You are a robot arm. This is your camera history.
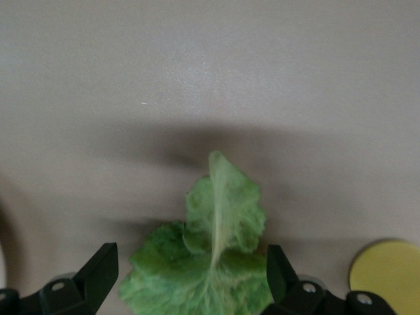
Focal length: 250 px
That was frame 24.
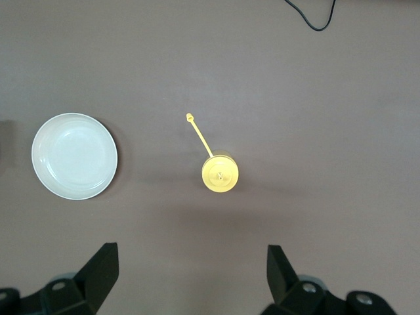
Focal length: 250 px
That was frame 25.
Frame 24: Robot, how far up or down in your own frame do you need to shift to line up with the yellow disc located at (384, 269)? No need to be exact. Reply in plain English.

Looks like 0.03 m down.

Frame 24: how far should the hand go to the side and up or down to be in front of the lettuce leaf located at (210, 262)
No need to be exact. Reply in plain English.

The move is 0.01 m right and 0.02 m down.

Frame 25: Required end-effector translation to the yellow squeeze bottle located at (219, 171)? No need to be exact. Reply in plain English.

The fingertips need to go 0.03 m right, 0.01 m up and 0.26 m forward.

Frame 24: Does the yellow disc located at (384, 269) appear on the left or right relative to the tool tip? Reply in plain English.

Hmm, right.

